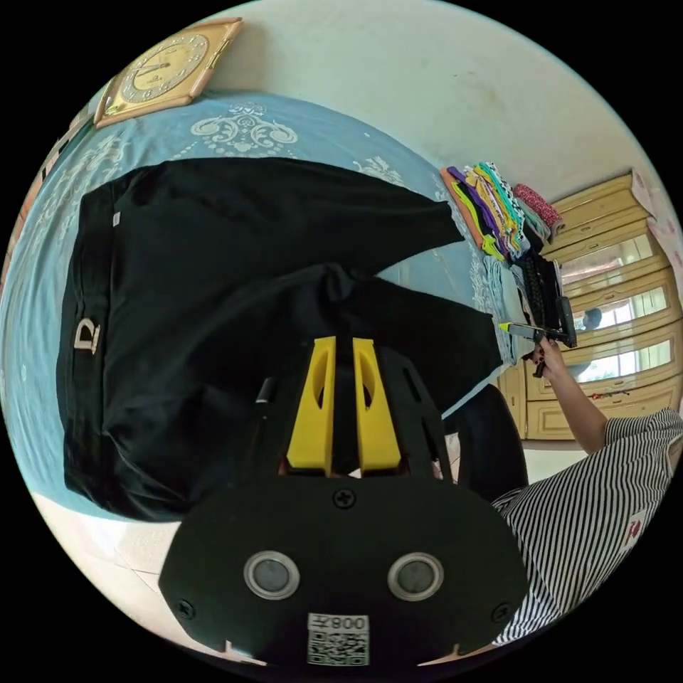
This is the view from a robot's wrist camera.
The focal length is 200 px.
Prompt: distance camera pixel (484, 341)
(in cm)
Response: 68.9 centimetres

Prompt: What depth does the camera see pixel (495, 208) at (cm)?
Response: 74.6 centimetres

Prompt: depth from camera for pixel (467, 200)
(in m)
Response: 0.842 metres

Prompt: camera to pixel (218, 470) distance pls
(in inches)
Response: 7.8 inches

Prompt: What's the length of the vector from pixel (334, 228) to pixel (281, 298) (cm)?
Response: 23.1 centimetres

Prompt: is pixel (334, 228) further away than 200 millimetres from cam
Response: Yes

